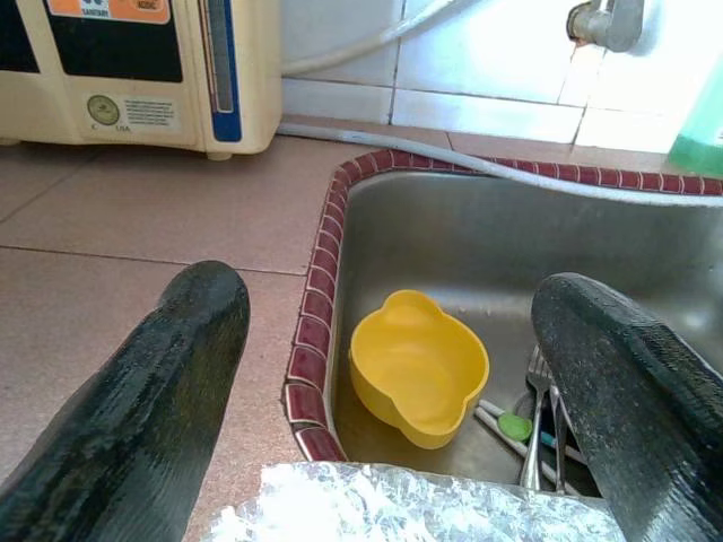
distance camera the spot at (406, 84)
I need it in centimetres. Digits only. 44.5
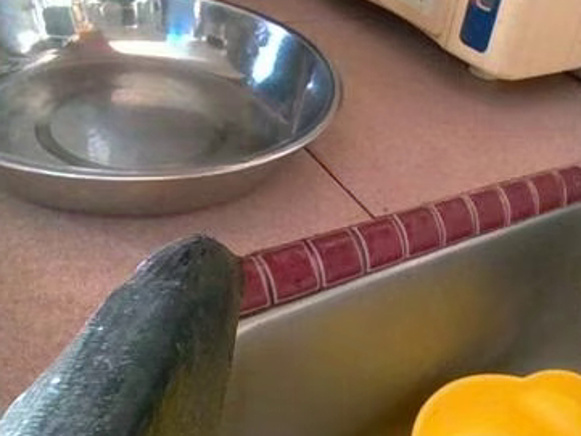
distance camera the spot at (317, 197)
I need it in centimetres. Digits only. 25.9
